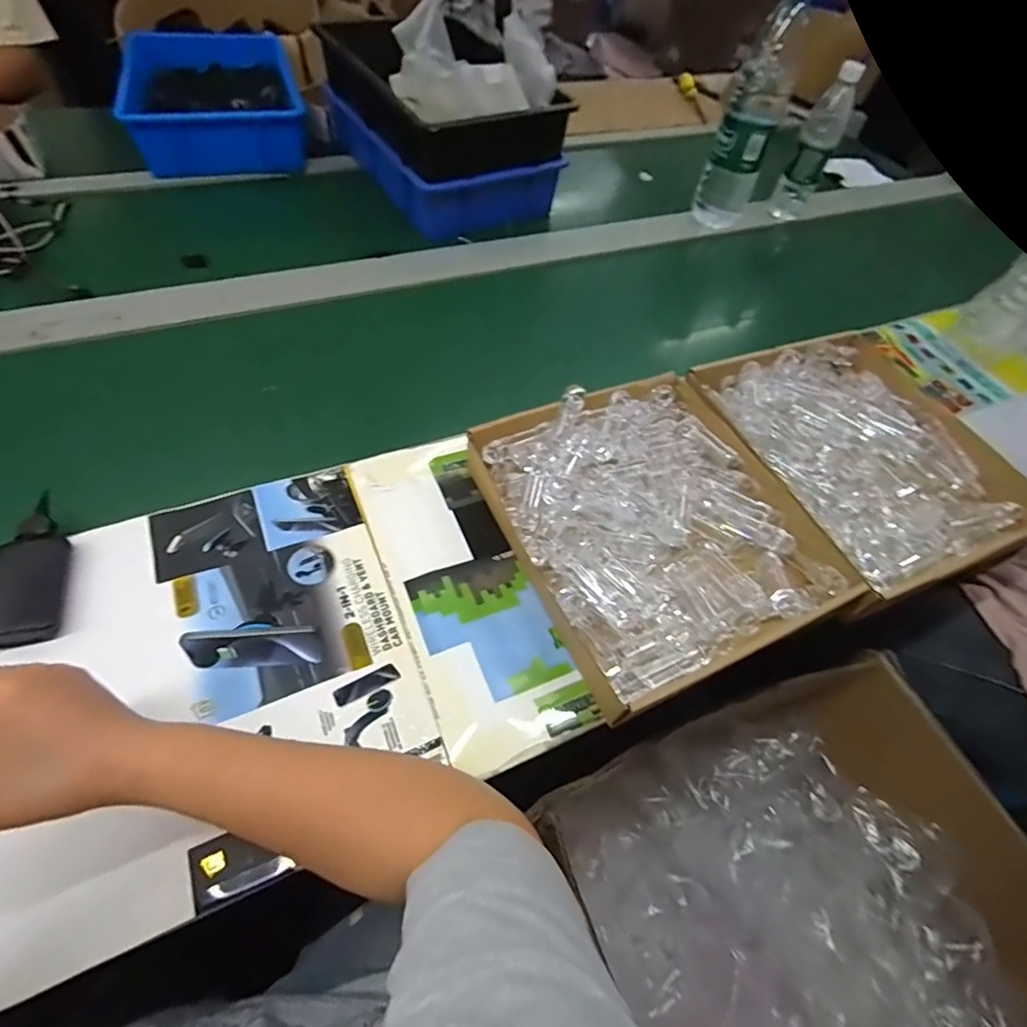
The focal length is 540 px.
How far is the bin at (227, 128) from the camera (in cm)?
98.0
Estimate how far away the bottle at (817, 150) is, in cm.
93.8
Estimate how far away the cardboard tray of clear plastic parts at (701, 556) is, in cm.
52.5
